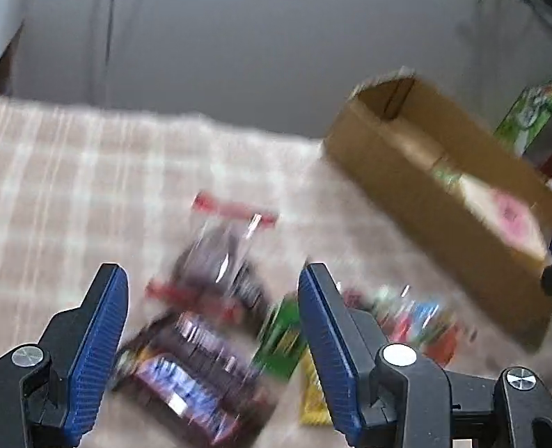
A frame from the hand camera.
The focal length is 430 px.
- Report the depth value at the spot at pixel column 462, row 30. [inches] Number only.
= 29.8
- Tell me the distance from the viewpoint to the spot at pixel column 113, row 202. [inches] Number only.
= 10.3
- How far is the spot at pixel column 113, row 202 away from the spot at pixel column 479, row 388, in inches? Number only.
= 9.5
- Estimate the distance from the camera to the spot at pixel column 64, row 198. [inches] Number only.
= 9.7
